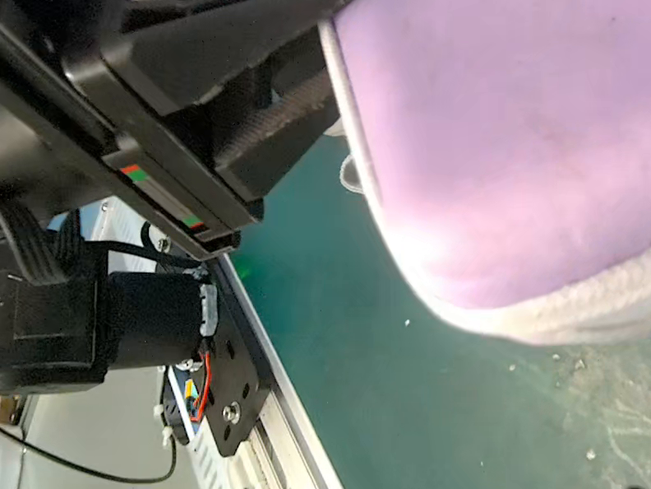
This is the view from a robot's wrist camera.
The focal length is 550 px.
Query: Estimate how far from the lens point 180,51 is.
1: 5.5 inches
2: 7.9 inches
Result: 1
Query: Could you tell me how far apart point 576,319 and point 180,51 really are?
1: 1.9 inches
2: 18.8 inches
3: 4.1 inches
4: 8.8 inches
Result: 3
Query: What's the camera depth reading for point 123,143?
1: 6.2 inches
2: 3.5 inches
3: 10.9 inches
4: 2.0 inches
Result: 1
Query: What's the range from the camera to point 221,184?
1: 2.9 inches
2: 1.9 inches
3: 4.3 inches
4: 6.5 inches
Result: 4
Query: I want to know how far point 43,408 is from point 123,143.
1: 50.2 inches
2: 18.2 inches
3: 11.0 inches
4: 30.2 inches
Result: 4
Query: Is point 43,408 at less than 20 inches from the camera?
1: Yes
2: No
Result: 2
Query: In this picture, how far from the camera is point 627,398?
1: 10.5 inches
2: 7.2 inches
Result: 2
